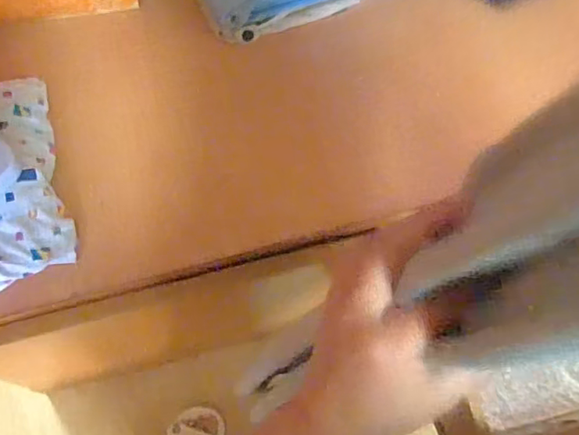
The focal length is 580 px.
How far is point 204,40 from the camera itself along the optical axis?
2.479 feet

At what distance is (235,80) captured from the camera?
28.38 inches

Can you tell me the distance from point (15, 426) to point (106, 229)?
0.71m

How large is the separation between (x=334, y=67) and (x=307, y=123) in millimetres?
91

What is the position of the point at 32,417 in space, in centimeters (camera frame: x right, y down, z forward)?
(-52.3, 40.5, 114.4)

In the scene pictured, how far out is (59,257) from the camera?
0.61 metres

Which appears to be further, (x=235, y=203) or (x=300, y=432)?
(x=235, y=203)

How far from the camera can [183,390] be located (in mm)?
1225

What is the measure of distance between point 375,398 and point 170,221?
419 millimetres

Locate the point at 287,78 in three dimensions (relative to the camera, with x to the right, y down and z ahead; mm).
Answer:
(-5, -175, 722)

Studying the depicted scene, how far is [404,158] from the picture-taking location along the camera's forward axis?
0.72m

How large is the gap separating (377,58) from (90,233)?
1.386 feet

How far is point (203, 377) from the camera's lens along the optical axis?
1.24 m

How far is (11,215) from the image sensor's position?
0.60 meters

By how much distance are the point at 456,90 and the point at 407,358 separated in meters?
0.52

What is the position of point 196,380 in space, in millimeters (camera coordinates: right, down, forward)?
(-202, 339, 1235)

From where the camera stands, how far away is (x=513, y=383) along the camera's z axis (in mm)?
888

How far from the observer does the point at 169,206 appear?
26.56 inches

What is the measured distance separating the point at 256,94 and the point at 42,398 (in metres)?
0.84
